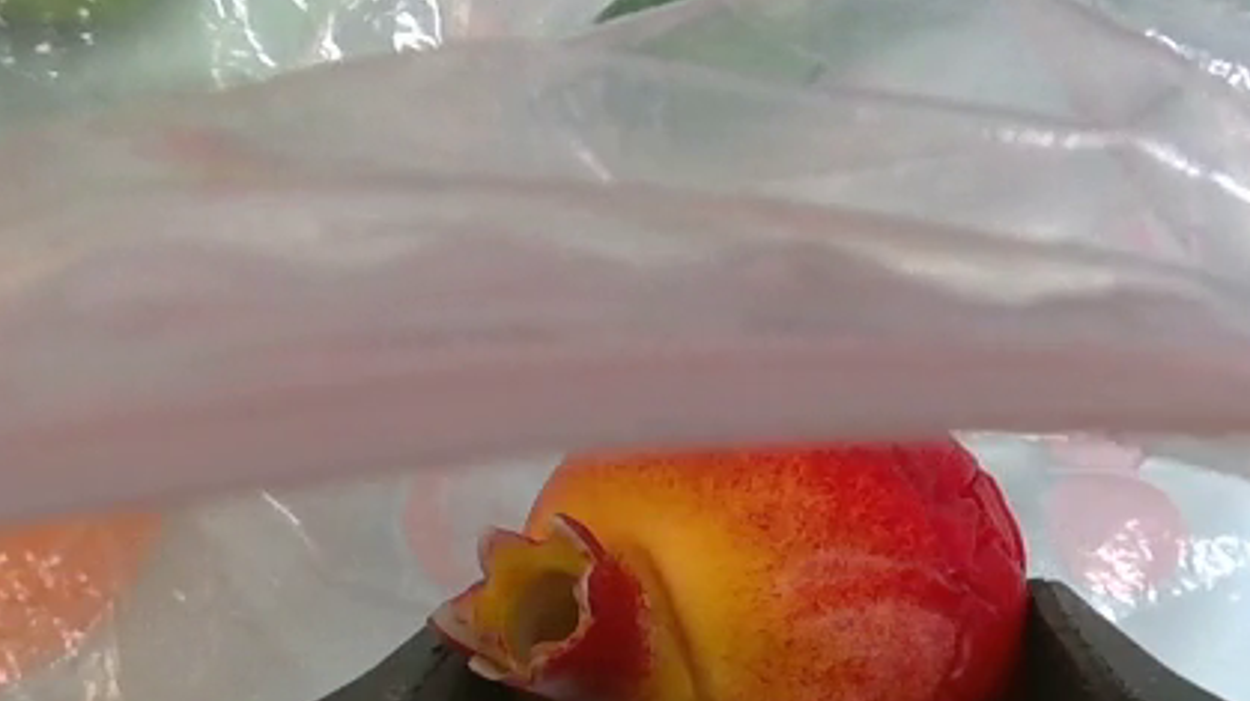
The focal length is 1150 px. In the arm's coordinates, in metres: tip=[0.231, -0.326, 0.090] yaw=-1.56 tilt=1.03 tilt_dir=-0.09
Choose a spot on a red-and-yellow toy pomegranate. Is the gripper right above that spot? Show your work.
Red-and-yellow toy pomegranate: at (768, 675)
Where the gripper would land: (769, 601)
Offset right in the picture: about -0.005 m
Offset up in the picture: about -0.008 m
Picture right, in the arm's axes = (cos(yaw), sin(yaw)) = (cos(-1.56), sin(-1.56)) = (0.011, -1.000)
Picture up, in the arm's axes = (-sin(yaw), cos(yaw)) = (1.000, 0.011)
Move = offset right * picture right + offset up * picture up = -0.005 * (0.011, -1.000) + (-0.008) * (1.000, 0.011) = (-0.008, 0.005) m
Target = tip + move = (0.231, -0.326) + (-0.008, 0.005) = (0.223, -0.321) m
Length of the move = sqrt((-0.008)^2 + 0.005^2) = 0.009 m
Lined up (within 0.02 m)? 0.009 < 0.02, so yes
